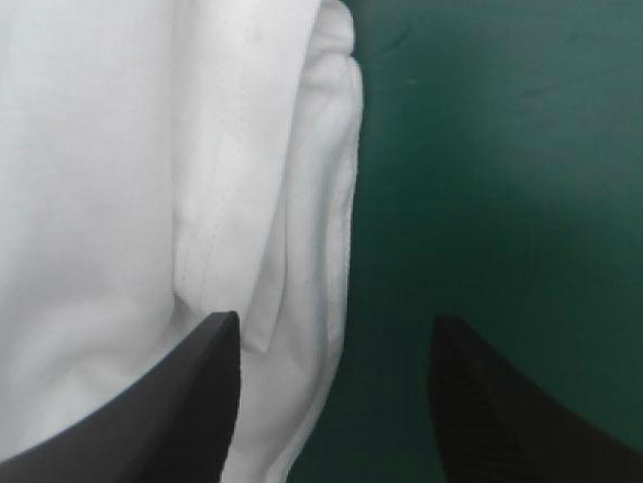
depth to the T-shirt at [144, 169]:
0.13 meters
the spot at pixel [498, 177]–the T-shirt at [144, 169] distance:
0.09 meters
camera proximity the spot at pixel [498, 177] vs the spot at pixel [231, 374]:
The spot at pixel [231, 374]
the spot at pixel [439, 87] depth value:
0.13 meters
